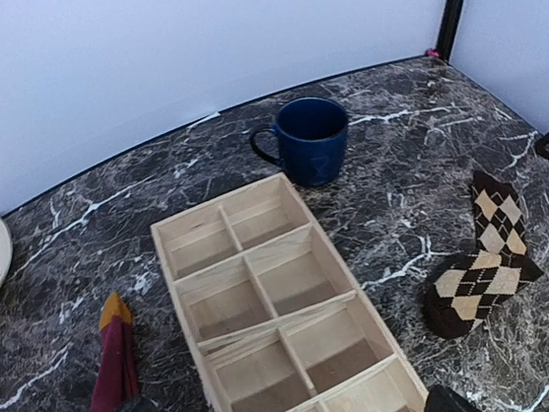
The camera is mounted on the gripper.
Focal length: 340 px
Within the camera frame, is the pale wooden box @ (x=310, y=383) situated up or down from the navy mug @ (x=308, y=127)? down
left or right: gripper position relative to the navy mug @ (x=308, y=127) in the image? left
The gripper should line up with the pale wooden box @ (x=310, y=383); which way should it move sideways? right
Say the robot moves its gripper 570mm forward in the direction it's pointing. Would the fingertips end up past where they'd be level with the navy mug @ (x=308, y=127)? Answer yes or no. yes
